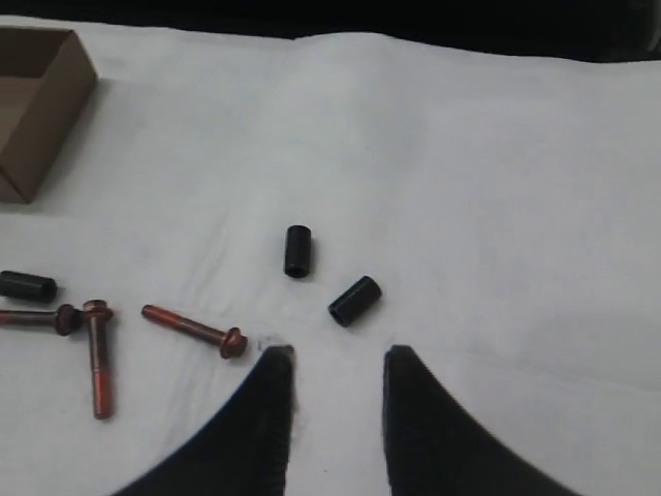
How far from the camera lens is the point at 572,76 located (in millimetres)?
462

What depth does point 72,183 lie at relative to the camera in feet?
1.313

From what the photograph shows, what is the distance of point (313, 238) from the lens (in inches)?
14.49

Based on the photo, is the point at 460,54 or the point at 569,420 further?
the point at 460,54

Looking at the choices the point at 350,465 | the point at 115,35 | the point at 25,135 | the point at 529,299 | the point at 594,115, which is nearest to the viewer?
the point at 350,465

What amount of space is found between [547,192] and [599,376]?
0.142 metres

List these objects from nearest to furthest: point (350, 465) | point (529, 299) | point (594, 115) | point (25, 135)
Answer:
1. point (350, 465)
2. point (529, 299)
3. point (25, 135)
4. point (594, 115)

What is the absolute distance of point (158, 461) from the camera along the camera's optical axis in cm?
28.6

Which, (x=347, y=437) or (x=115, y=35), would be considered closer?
(x=347, y=437)

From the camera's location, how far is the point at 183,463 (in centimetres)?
6.5

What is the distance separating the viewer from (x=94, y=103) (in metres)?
0.451

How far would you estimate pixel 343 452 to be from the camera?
0.287 m

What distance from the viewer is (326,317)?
333mm

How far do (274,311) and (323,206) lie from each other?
0.093m

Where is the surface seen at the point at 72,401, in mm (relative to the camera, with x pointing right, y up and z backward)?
(-159, -108, -306)

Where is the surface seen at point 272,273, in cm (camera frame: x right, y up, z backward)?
(-4.5, -3.5, -35.2)

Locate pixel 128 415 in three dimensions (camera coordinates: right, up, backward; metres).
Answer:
(-0.123, -0.114, -0.301)

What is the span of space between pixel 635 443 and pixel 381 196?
22.4 centimetres

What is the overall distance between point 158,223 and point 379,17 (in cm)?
32.2

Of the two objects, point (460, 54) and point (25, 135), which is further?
point (460, 54)

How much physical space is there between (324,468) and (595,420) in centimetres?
16.0

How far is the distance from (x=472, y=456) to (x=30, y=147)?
41.3cm

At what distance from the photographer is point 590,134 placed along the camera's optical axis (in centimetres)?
42.1
